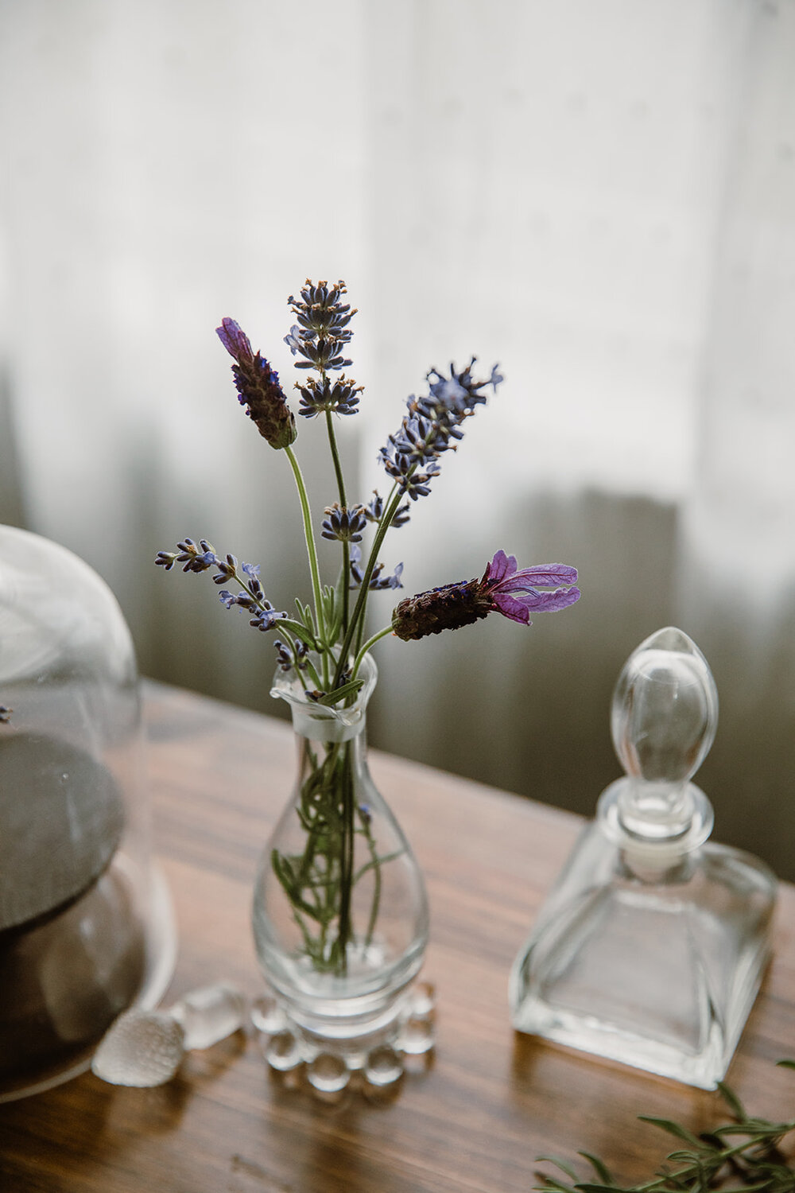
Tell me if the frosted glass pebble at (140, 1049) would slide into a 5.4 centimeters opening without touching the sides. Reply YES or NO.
YES
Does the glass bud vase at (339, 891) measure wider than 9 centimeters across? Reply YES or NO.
NO
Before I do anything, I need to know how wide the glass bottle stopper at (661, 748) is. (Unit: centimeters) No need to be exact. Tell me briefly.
The glass bottle stopper at (661, 748) has a width of 3 centimeters.
